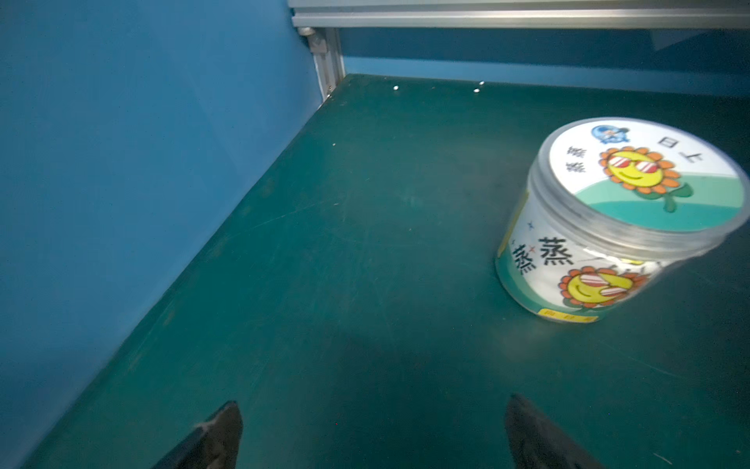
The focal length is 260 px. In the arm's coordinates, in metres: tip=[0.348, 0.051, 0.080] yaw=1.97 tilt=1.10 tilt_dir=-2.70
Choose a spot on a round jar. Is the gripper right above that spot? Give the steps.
Round jar: at (616, 219)
Where the gripper would land: (381, 424)
Error right in the picture ≈ 0.104 m
Error up in the picture ≈ 0.059 m
Picture right, in the arm's axes = (cos(yaw), sin(yaw)) = (cos(1.97), sin(1.97)) = (-0.389, 0.921)
Picture up, in the arm's axes = (-sin(yaw), cos(yaw)) = (-0.921, -0.389)
Move = error right × picture right + error up × picture up = 0.104 × (-0.389, 0.921) + 0.059 × (-0.921, -0.389) = (-0.095, 0.073) m
Target = tip + move = (0.348, 0.051) + (-0.095, 0.073) = (0.253, 0.124) m
Distance to move = √((-0.095)² + 0.073²) = 0.120 m
Lined up (within 0.02 m)? 0.120 ≥ 0.02, so no
